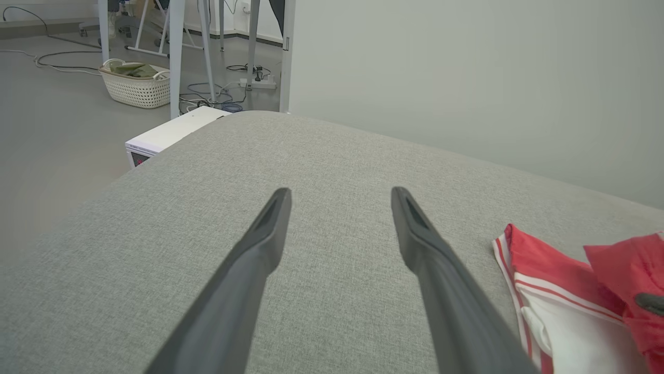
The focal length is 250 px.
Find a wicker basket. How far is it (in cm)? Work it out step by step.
Position in the image: (136, 85)
Endpoints: (130, 105), (137, 62)
Size in the image = √((137 − 130)² + (105 − 62)²) = 44 px
Actual size ≈ 21.4 cm
Distance = focal length × actual size / size in the image = 250 × 21.4 / 44 = 121.6 cm
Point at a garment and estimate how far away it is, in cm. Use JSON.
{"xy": [550, 290], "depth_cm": 22.6}
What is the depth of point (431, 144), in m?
0.723
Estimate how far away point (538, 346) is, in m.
0.198
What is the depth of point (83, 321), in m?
0.171
